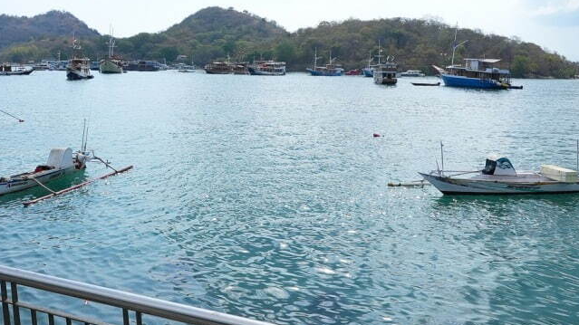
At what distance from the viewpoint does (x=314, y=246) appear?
56.9ft

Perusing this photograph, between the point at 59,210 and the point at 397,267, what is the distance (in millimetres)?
11604

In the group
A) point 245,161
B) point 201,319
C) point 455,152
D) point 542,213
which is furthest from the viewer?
point 455,152

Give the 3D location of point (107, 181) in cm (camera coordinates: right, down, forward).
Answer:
(-807, 80, 2474)

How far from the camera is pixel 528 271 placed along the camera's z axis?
16.2 m

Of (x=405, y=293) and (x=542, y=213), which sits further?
(x=542, y=213)

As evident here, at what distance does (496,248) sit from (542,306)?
4.29 m

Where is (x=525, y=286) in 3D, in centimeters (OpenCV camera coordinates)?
(567, 291, 1507)

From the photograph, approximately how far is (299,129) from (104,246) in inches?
1256

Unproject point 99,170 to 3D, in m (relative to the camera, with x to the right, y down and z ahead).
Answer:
(-9.21, 0.36, 26.93)

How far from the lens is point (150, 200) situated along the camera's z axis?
22.1 meters

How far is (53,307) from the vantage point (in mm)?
12865

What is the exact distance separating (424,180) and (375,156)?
811 cm

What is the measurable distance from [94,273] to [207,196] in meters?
9.03

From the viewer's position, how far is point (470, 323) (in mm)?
12709

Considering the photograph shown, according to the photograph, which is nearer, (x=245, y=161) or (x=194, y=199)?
(x=194, y=199)

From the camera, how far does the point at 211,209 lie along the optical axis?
21172mm

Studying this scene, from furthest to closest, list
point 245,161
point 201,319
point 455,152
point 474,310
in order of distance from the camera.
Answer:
1. point 455,152
2. point 245,161
3. point 474,310
4. point 201,319

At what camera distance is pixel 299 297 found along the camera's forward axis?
13.5 m

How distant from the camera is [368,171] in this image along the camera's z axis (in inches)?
1167

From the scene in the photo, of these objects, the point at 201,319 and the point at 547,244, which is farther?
the point at 547,244

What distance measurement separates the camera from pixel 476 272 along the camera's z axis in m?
15.9

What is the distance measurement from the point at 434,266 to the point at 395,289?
224cm
